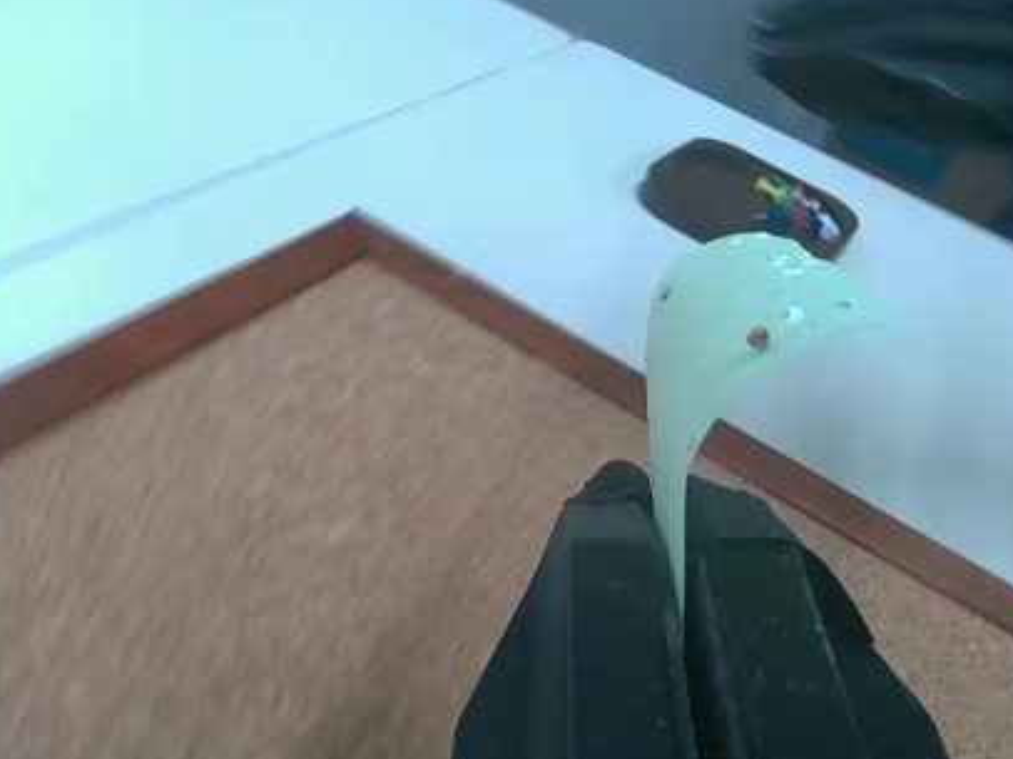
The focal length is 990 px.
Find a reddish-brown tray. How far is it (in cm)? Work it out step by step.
Pixel: (747, 200)
Edges: (655, 162), (837, 253)
Size in pixels = √((837 − 655)² + (253 − 162)²) = 203 px
Physical size ≈ 9.1 cm
Distance from the camera = focal length × physical size / size in pixels = 990 × 9.1 / 203 = 44.4 cm
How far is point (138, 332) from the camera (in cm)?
23.8
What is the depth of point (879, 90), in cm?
18.4
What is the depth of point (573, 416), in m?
0.27
